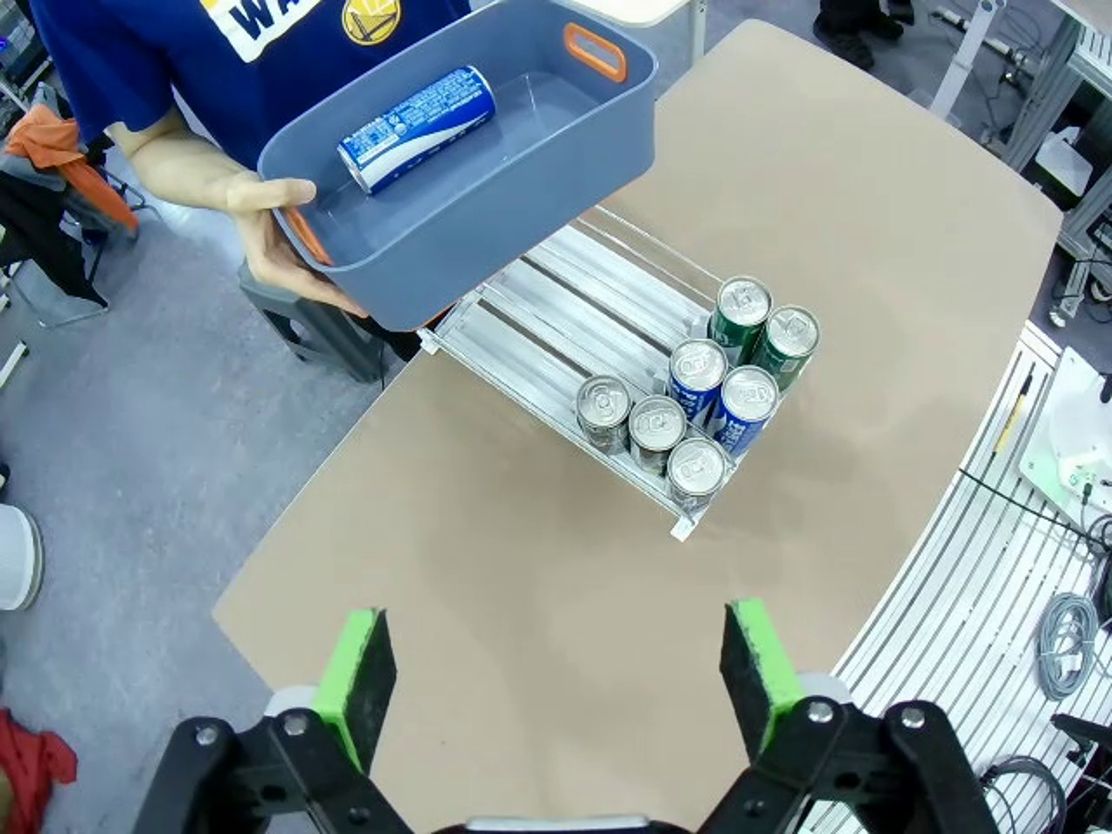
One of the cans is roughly 4.9 cm across.
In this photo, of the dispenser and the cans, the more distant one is the dispenser.
